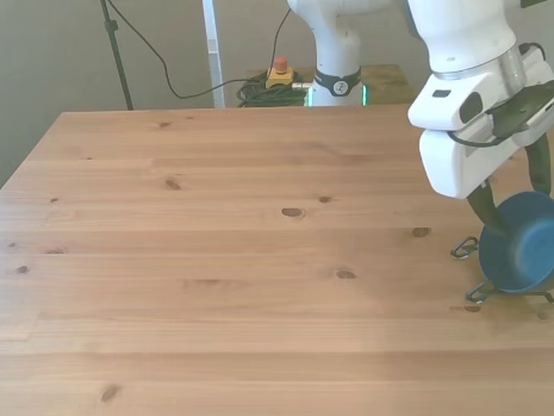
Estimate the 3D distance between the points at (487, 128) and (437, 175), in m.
0.076
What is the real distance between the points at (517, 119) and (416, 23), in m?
0.162
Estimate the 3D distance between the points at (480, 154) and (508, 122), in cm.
5.2
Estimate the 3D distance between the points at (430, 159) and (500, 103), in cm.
9.3
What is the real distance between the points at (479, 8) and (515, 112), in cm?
14.0
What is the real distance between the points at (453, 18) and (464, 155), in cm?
14.1
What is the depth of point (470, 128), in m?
0.475
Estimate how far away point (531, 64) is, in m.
0.523
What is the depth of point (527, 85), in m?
0.522
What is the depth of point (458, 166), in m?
0.484
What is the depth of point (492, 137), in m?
0.506
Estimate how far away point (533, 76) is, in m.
0.524
